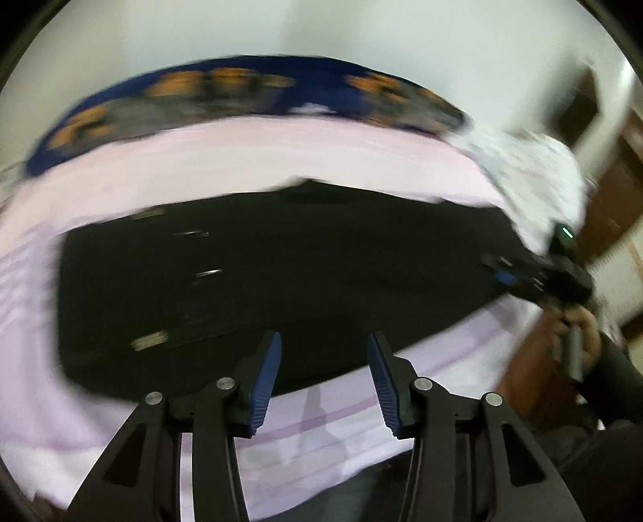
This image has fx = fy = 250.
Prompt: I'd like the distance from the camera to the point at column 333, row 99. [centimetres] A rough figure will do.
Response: Its depth is about 40 centimetres.

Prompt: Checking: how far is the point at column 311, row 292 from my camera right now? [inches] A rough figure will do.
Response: Close to 8 inches.

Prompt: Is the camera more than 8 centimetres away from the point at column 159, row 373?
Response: Yep.

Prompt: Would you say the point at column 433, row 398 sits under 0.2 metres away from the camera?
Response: Yep.

